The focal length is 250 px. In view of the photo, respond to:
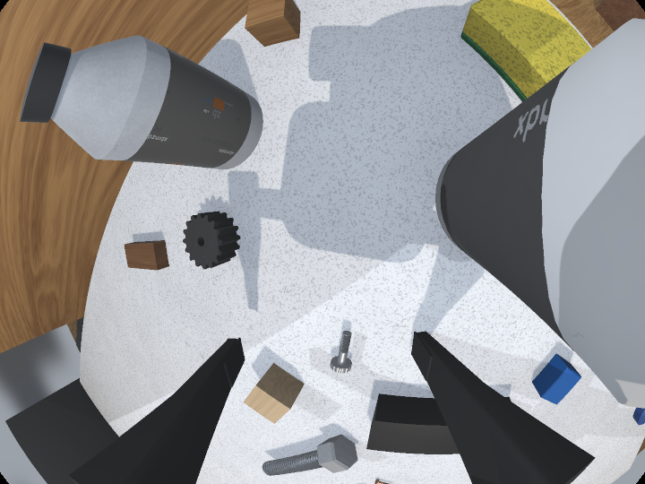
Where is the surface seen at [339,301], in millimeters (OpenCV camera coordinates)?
(10, 37, 151)

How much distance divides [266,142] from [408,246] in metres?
0.109

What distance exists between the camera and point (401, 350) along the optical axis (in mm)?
145

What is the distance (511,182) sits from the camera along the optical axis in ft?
0.121

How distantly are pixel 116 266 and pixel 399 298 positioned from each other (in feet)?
1.021

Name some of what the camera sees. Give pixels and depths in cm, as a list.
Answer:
- bottle [556, 207]: 2.3 cm
- bolt [341, 360]: 14.7 cm
- block [274, 393]: 14.9 cm
- gear [214, 238]: 14.5 cm

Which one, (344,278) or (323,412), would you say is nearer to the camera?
(344,278)

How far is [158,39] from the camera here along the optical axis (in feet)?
0.821

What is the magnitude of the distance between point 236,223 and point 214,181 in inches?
1.43

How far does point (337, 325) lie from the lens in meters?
0.154

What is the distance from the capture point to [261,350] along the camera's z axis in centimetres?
17.7

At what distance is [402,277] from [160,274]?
20.9cm

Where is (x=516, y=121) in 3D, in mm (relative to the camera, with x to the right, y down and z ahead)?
(42, -26, 37)

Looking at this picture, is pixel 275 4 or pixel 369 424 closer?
pixel 275 4

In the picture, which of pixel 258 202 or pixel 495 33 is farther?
pixel 258 202

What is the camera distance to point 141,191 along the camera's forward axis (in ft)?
0.625

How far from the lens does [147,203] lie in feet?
0.621

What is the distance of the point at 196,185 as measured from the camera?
0.552 feet
